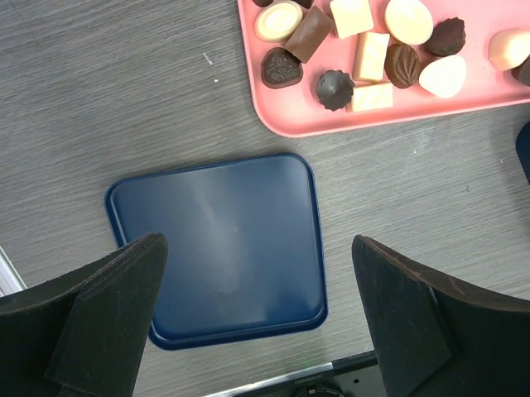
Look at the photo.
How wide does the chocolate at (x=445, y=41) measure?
Around 2.5 centimeters.
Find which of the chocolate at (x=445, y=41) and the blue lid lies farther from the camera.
The blue lid.
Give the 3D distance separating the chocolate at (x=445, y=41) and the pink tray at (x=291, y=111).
Around 12.5 centimeters.
